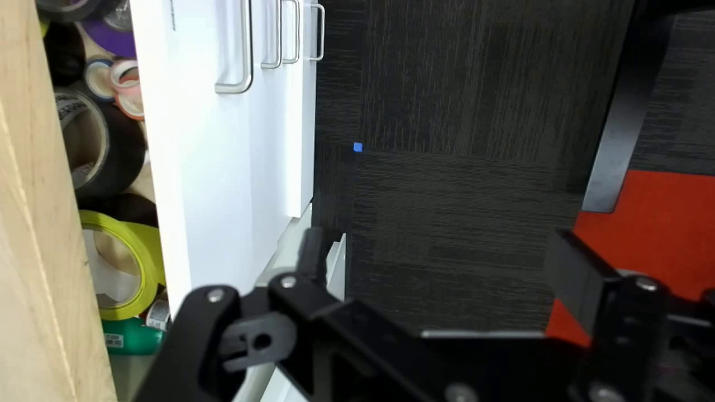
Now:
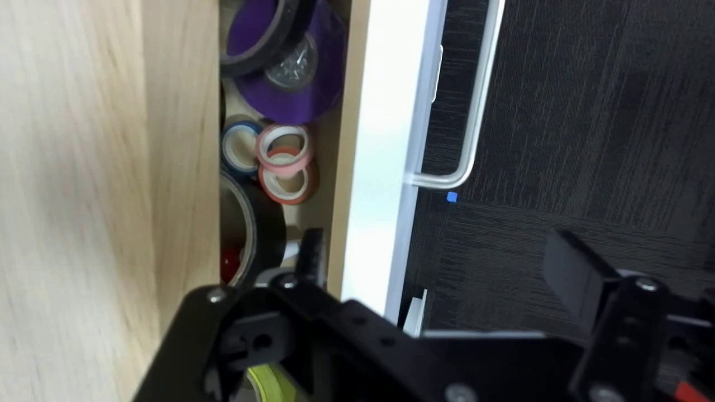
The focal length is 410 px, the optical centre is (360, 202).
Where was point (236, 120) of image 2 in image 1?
[94, 59]
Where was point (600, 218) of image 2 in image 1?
[482, 155]
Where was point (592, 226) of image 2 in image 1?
[477, 163]
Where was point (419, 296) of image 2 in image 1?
[338, 239]
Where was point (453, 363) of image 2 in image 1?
on the gripper
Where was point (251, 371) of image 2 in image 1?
[128, 244]
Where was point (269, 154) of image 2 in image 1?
[120, 81]
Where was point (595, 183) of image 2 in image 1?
[475, 125]
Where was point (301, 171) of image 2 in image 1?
hidden
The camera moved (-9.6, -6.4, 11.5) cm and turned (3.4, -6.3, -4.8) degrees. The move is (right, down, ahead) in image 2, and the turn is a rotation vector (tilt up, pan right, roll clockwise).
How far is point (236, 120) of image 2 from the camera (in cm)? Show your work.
Match in image 1: (94, 59)
Lens distortion: small
Without the rotation = (94, 59) rotated by (-3.4, 6.3, 4.8) degrees = (169, 75)
Disparity in x = 169 - 236 = -67 px
Pixels from centre = 169 - 360 = -191 px
Depth = (focal length * move right - pixels from centre * move ahead) / disparity = (410 * (-9.6) - (-191) * 11.5) / (-67) = (-3936 - (-2196.5)) / (-67) = -1739.5 / (-67) = 26.0 cm
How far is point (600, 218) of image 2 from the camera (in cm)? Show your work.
Match in image 1: (482, 155)
Lens distortion: small
Without the rotation = (482, 155) rotated by (-3.4, 6.3, 4.8) degrees = (535, 191)
Disparity in x = 535 - 600 = -65 px
Pixels from centre = 535 - 360 = 175 px
Depth = (focal length * move right - pixels from centre * move ahead) / disparity = (410 * (-9.6) - 175 * 11.5) / (-65) = (-3936 - 2012.5) / (-65) = -5948.5 / (-65) = 91.5 cm
